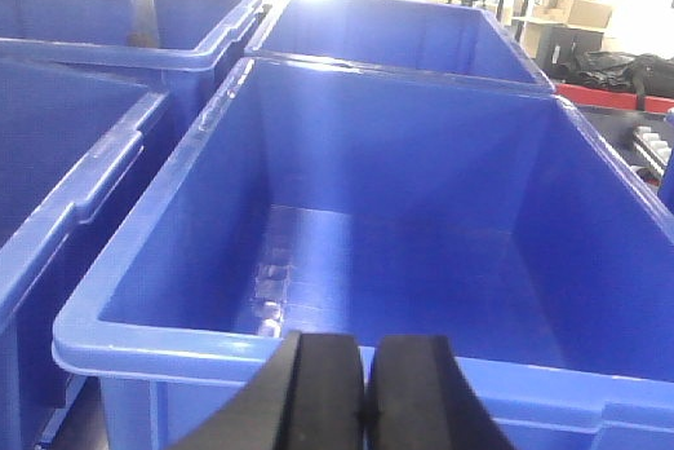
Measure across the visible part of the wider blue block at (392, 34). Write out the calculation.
Physical span: about 34.7 cm
Edge pixels: (265, 19), (524, 51)
Apparent span = sqrt((524 - 265)^2 + (51 - 19)^2) = 261 px
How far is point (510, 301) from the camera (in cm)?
62.8
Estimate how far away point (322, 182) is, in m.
0.730
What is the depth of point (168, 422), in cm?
29.7
